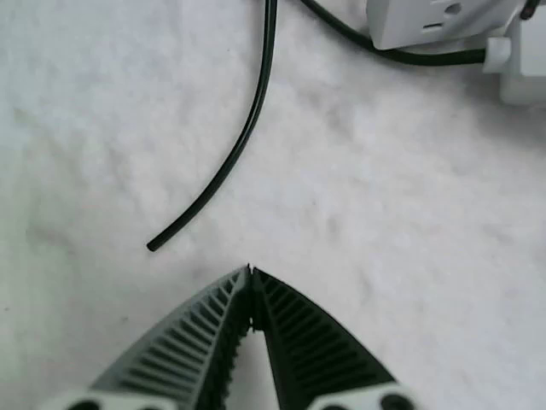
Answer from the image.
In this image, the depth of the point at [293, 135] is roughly 5.9 inches.
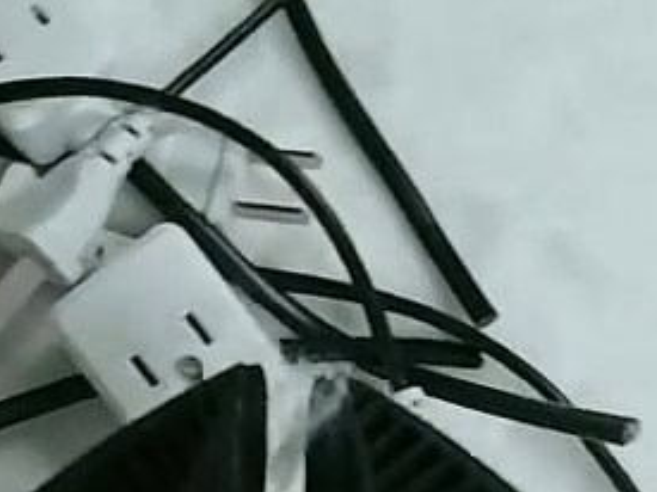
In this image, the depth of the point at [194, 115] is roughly 8.9 inches.
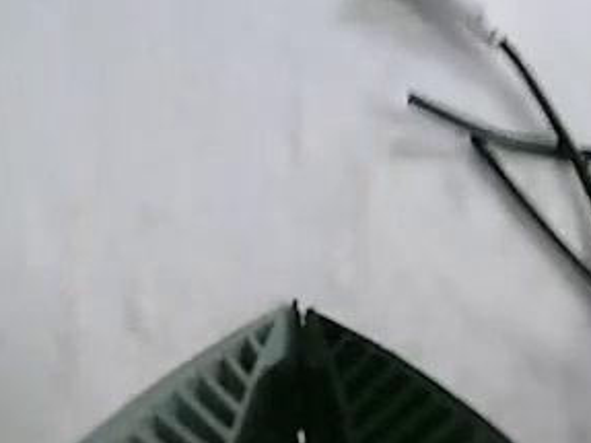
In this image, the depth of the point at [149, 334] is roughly 11.9 inches.
